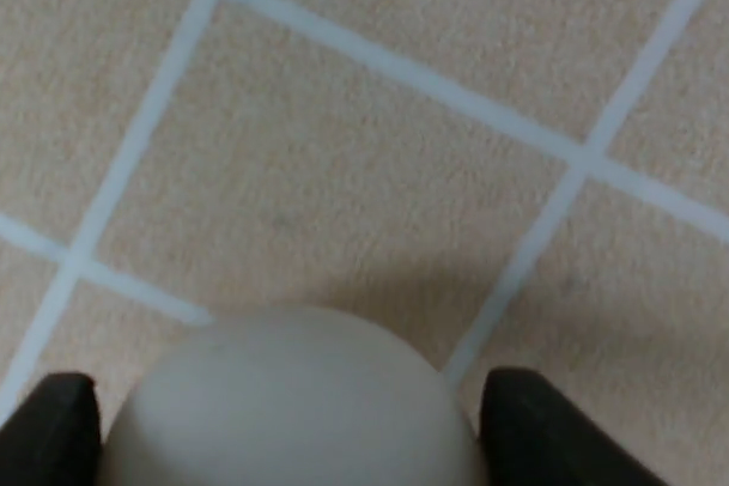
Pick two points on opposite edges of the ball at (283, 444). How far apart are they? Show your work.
Real size ≈ 3.6 cm
Edge pixels: (105, 444), (477, 444)
Apparent size = 477 − 105 = 372 px
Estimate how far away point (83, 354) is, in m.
0.135
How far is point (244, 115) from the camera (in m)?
0.126
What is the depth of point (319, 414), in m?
0.096
